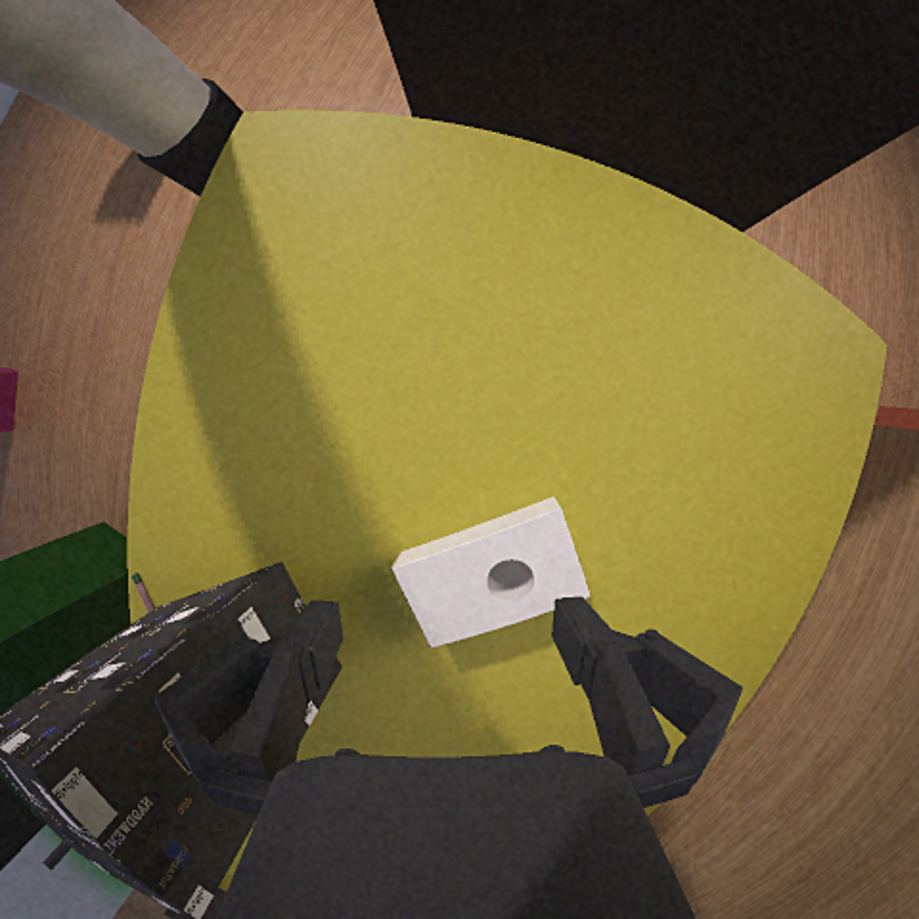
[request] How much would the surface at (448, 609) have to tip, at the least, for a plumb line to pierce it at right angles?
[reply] Roughly 0°.
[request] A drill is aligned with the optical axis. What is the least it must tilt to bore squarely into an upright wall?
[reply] Roughly 81°.
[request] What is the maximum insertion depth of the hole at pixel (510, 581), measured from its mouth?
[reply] Roughly 0.022 metres.
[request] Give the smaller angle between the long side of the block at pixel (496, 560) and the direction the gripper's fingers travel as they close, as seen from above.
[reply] Roughly 22°.
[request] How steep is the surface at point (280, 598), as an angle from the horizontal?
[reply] Roughly 90°.
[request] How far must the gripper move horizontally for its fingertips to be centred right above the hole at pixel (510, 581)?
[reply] Roughly 0.031 metres.
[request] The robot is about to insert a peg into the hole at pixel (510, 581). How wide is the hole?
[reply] Roughly 0.026 metres.
